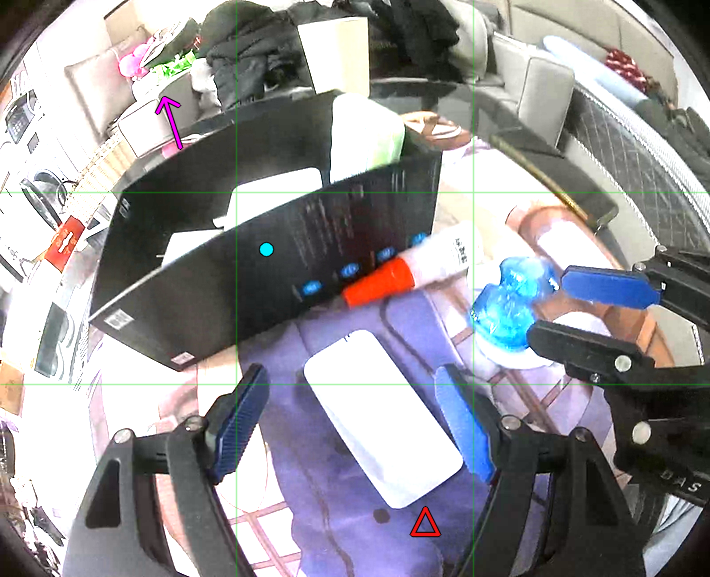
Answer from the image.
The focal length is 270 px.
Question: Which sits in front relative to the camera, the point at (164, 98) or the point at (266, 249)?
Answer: the point at (266, 249)

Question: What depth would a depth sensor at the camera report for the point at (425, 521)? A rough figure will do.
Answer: about 91 mm

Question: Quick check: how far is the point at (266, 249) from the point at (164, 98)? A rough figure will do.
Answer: about 807 mm

